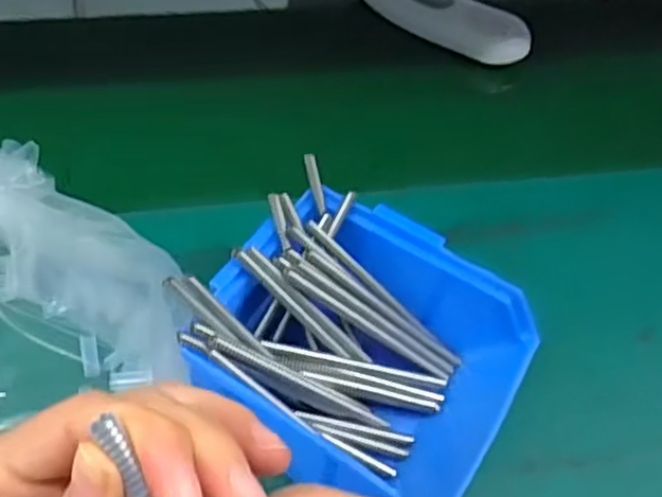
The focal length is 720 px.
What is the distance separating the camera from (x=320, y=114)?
53.38 inches

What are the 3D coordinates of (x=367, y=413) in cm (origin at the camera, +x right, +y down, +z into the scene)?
(1.6, 8.0, 35.1)

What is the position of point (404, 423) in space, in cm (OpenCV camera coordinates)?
(3.5, 8.8, 36.5)

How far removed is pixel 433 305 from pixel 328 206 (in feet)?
0.255

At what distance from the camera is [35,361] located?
35.2cm

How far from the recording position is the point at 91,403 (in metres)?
0.165

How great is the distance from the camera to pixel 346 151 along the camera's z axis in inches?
53.10

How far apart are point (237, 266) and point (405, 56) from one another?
3.217ft

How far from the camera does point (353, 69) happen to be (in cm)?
131.5

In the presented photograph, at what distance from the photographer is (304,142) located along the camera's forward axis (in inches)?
54.03

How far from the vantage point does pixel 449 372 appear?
382 millimetres

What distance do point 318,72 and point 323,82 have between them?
0.021 meters

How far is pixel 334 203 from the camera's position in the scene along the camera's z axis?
367mm

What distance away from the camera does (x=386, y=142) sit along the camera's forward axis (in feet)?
4.217

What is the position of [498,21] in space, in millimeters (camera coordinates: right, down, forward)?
(131, -181, 584)
